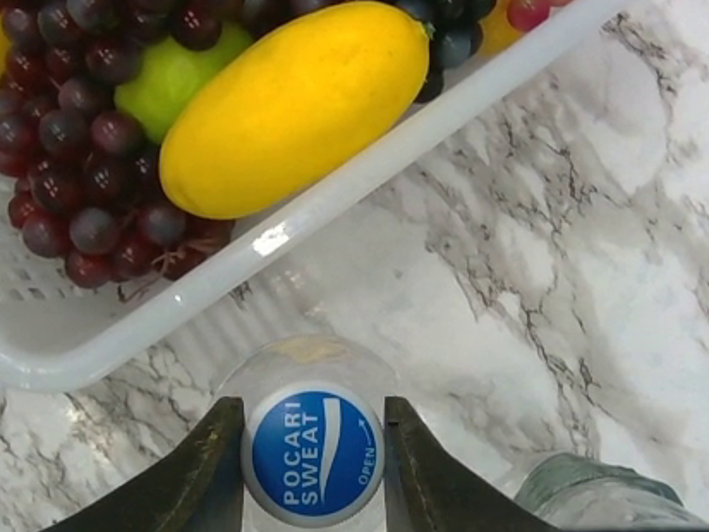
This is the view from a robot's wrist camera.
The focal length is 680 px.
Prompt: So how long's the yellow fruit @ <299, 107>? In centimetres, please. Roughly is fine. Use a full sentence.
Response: In real life, the yellow fruit @ <299, 107> is about 12 centimetres long.

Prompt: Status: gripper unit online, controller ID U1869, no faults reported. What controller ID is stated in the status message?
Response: Controller ID U1869.

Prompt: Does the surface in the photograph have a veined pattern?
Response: Yes, the surface has a veined pattern.

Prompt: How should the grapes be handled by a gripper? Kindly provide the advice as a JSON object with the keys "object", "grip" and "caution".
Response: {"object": "grapes", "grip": "hold the bunch gently by its stem where possible", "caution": "avoid squeezing or pulling individual grapes"}

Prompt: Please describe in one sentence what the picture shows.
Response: The picture shows a gripper positioned around the cap of a Pocari Sweat bottle on a marble-patterned surface, beside a white basket of grapes and other fruit and a further clear object at the lower right.

